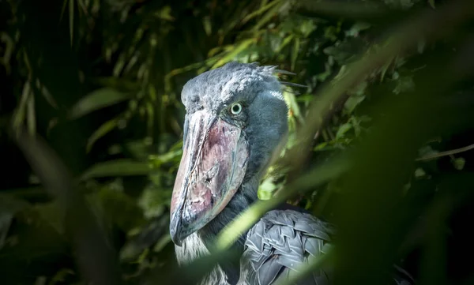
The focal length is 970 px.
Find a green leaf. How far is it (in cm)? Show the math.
Location: (117, 169)
Edges: (80, 175), (148, 166)
Size in the image = √((148 - 80)² + (175 - 166)²) = 69 px
Real size ≈ 12.5 cm
Depth = focal length × real size / size in the image = 970 × 12.5 / 69 = 175.7 cm
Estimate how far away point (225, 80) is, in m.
1.855
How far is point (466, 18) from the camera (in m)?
0.985
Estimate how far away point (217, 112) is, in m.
1.852
